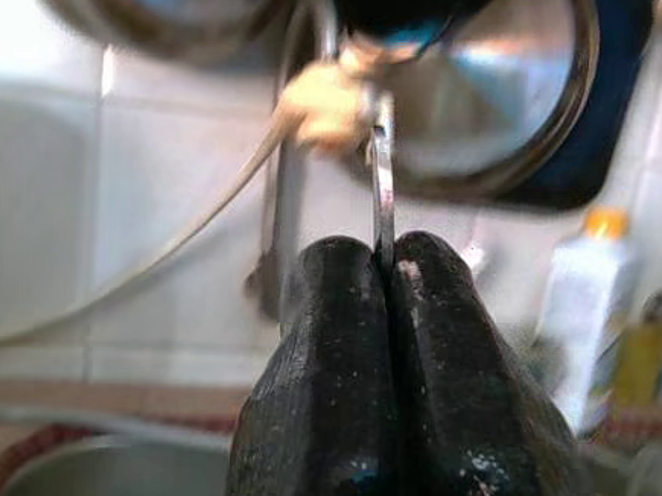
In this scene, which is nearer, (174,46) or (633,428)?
(174,46)

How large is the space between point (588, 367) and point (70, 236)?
51.4 cm

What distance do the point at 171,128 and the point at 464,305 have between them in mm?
521

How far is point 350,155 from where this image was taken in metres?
0.56

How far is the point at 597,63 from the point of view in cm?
54.8

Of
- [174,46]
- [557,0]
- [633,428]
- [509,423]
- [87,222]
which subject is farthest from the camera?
[633,428]

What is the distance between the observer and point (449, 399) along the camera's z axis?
0.06 m

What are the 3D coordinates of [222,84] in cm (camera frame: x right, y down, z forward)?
(-10.0, -15.2, 55.7)

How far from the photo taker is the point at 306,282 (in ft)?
0.27

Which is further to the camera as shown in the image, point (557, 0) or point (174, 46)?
point (557, 0)

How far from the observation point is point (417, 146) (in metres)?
0.54

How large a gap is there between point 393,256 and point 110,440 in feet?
1.66

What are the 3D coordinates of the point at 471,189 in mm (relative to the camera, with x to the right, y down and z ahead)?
(132, -56, 573)

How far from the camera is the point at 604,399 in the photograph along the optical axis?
0.64 meters

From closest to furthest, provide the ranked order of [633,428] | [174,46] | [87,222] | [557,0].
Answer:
[174,46]
[557,0]
[87,222]
[633,428]

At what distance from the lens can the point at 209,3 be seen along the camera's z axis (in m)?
0.42

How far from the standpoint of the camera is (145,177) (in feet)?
1.84

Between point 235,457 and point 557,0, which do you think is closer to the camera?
point 235,457

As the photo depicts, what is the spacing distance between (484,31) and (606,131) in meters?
0.18

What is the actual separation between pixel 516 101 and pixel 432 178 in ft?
0.33

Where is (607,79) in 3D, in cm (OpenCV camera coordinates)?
(26.3, -16.0, 56.9)

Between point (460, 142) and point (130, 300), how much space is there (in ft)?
1.13

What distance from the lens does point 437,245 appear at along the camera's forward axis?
95mm
